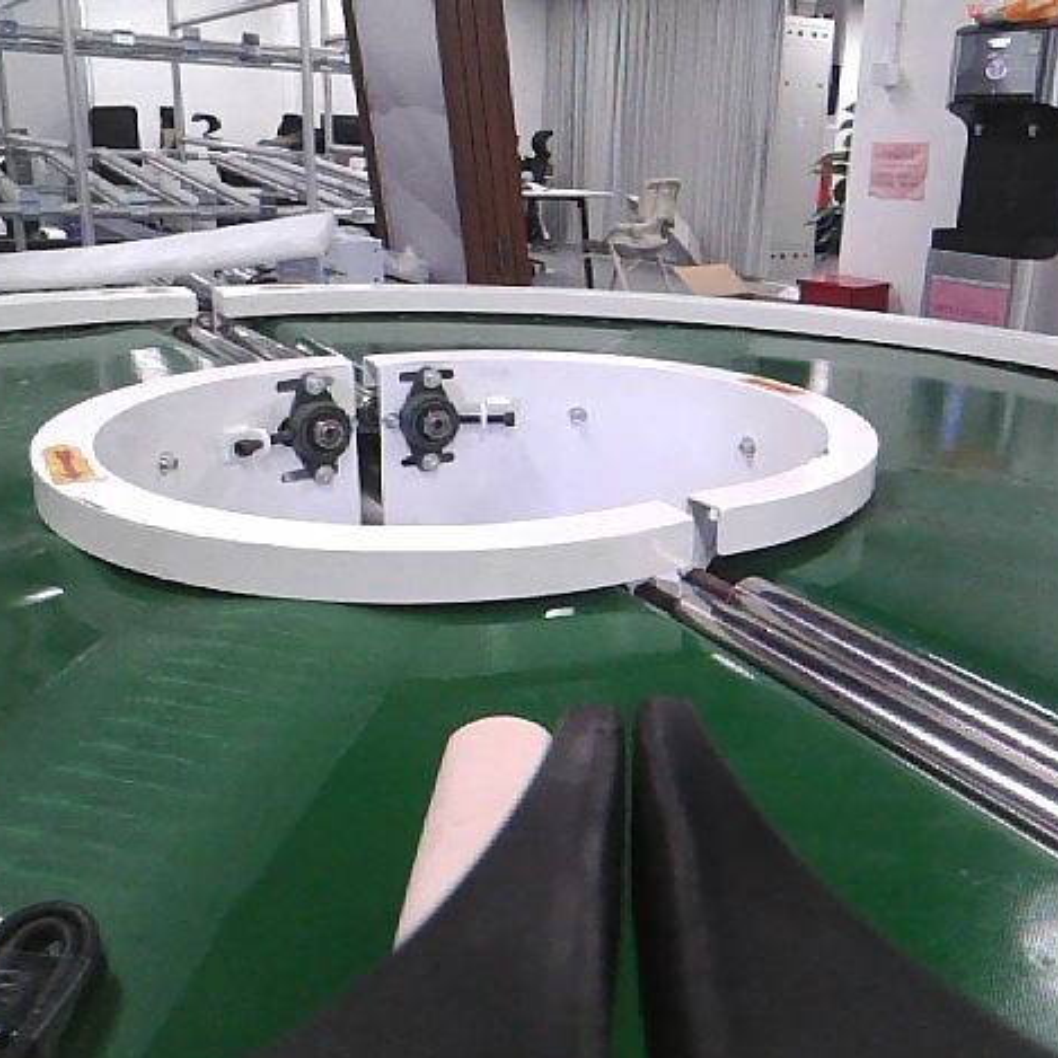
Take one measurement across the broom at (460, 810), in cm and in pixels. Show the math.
True span ≈ 8.1 cm
Edge pixels: (397, 926), (513, 717)
Span in pixels = √((513 - 397)² + (926 - 717)²) = 239 px
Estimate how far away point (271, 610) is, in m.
0.615
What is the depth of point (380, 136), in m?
2.328
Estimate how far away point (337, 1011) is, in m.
0.085
